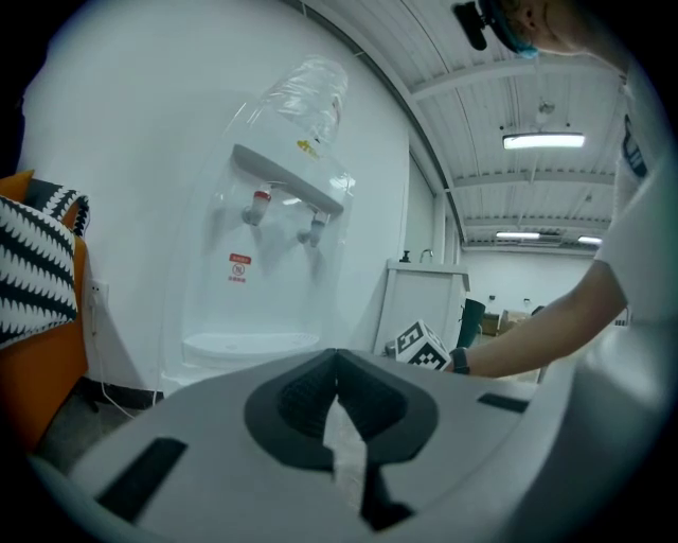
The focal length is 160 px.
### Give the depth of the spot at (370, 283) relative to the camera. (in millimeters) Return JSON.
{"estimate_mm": 938}

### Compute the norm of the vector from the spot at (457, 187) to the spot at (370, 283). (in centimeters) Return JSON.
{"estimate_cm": 302.7}

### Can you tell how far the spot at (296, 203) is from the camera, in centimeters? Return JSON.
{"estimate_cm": 29.3}

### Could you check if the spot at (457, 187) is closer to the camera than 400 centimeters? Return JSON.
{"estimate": true}

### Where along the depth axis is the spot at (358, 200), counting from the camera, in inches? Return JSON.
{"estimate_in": 33.1}

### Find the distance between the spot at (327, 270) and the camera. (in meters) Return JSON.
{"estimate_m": 0.339}

